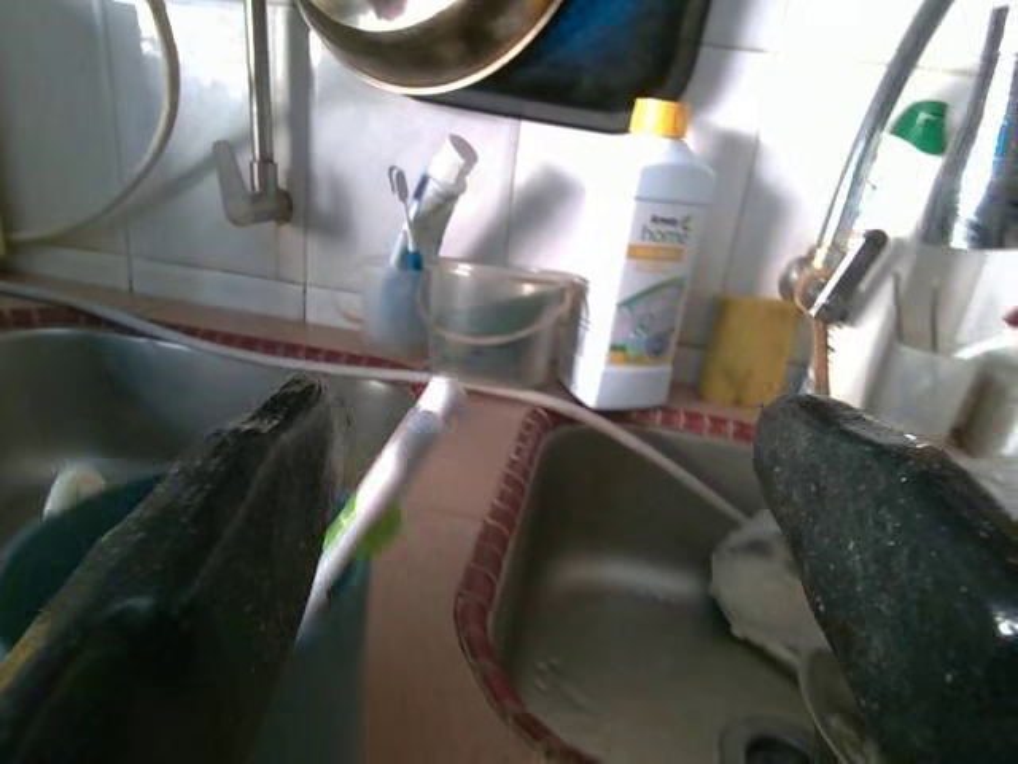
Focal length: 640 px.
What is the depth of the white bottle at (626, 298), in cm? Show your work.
Physical span ≈ 22.8 cm
Opposite edges: (602, 408), (671, 102)
Apparent span = sqrt((671 - 602)^2 + (408 - 102)^2) = 314 px
Distance = focal length * physical span / apparent span = 640 * 22.8 / 314 = 46.5 cm
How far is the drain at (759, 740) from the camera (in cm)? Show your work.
Physical span ≈ 6.1 cm
Opposite edges: (721, 740), (810, 740)
Apparent span = 810 - 721 = 89 px
Distance = focal length * physical span / apparent span = 640 * 6.1 / 89 = 43.9 cm
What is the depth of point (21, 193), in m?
0.631
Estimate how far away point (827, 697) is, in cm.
42.5
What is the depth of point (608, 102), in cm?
48.7
